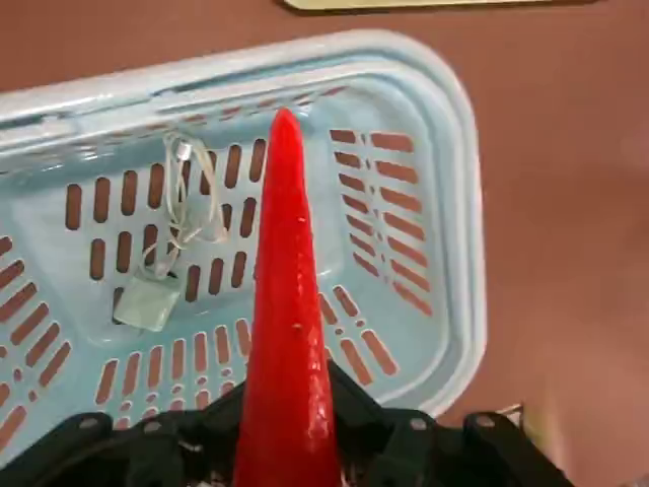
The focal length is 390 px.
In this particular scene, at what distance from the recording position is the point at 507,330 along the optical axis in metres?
0.503

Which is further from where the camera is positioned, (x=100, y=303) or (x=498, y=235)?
(x=498, y=235)

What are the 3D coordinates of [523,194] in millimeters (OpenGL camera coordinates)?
(221, 60, -440)

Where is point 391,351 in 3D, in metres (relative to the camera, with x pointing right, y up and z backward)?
(0.048, -0.078, -0.293)

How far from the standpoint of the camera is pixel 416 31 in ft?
1.139

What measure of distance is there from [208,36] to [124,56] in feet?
0.211

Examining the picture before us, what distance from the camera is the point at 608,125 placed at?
44.4cm

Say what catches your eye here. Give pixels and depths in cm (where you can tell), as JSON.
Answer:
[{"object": "toy carrot", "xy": [284, 295]}, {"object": "charger", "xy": [148, 303], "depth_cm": 33.0}]

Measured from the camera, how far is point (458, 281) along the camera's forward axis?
23.1cm

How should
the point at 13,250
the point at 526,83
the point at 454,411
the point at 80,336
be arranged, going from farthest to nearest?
the point at 454,411
the point at 526,83
the point at 80,336
the point at 13,250

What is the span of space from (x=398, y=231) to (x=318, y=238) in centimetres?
12.0

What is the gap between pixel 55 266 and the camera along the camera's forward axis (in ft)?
1.047

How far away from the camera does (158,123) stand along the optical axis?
0.553ft

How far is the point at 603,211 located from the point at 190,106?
1.695 feet

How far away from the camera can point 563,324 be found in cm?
53.1

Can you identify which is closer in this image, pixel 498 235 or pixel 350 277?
pixel 350 277

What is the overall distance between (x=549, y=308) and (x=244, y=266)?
401 mm

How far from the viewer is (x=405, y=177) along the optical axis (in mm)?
244
